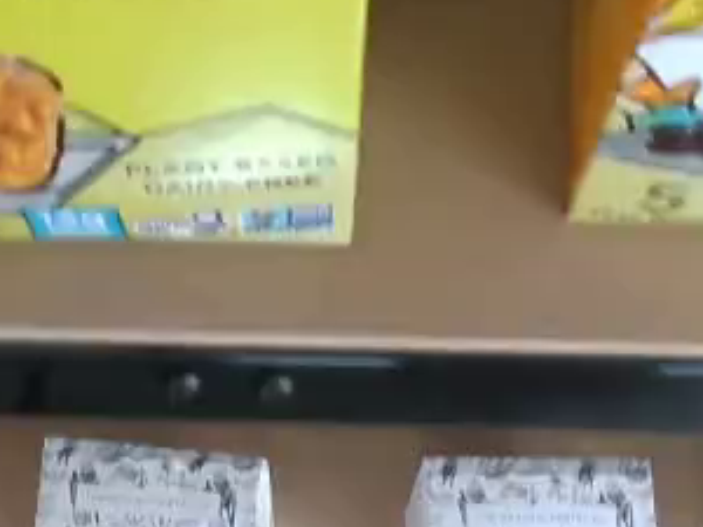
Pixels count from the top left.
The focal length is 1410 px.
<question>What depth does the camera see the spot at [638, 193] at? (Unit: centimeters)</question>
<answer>28.6</answer>
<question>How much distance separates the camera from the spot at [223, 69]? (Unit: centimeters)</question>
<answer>23.3</answer>
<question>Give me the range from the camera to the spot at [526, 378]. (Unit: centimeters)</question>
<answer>30.9</answer>
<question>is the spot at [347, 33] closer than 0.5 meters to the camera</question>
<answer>Yes</answer>
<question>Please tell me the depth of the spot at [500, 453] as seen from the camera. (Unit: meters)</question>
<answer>0.951</answer>
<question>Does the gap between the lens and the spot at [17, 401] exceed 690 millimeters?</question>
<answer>No</answer>
